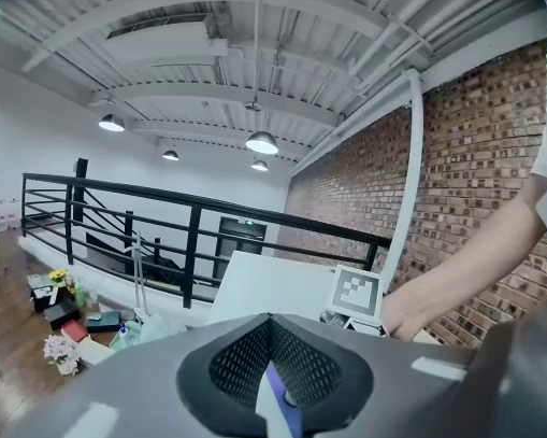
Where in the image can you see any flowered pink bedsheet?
Not in view.
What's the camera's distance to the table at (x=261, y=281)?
50 cm.
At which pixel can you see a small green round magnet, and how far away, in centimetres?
No small green round magnet in view.
